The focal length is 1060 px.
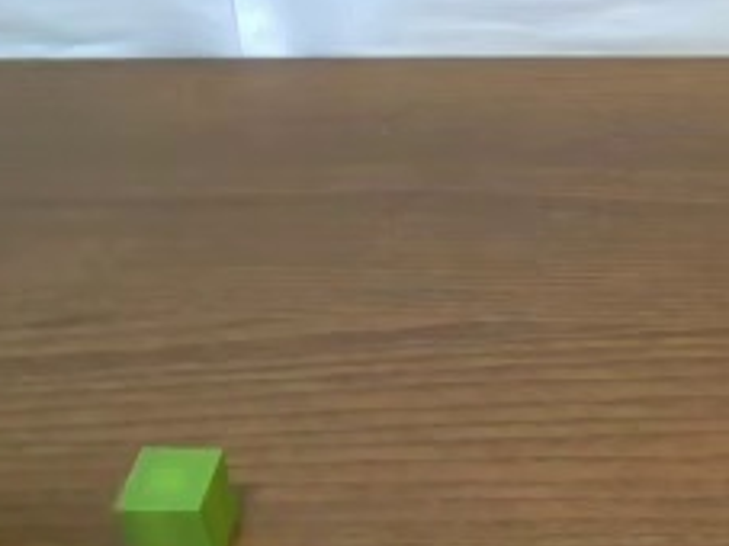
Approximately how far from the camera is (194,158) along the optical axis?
0.569m

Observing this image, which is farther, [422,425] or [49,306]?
[49,306]

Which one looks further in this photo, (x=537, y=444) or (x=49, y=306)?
(x=49, y=306)

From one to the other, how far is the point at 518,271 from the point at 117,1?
13.79 inches

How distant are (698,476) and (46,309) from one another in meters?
0.280

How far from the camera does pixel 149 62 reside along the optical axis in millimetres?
682

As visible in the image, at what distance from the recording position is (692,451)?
343 millimetres

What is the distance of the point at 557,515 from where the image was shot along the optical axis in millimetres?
327

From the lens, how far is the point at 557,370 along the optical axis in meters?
0.390

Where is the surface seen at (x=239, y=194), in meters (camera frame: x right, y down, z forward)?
(-0.058, -0.037, 0.531)

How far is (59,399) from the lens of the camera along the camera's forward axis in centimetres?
41.4

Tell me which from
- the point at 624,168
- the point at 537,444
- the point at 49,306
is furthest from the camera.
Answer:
the point at 624,168

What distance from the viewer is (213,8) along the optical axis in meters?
0.667

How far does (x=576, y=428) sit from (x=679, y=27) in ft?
1.109

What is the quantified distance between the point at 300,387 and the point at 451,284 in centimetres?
8.5

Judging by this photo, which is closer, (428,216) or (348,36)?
(428,216)

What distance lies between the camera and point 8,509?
1.200ft

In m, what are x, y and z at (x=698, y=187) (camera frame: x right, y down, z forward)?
(0.159, -0.041, 0.488)

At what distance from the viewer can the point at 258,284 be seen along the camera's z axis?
18.26 inches

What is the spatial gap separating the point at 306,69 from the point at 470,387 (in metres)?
0.316

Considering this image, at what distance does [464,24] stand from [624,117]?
0.130 m

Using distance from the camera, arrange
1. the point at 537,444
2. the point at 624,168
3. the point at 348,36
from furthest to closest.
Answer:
1. the point at 348,36
2. the point at 624,168
3. the point at 537,444

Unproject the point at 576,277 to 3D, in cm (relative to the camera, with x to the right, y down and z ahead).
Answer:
(9.0, 0.2, 43.9)
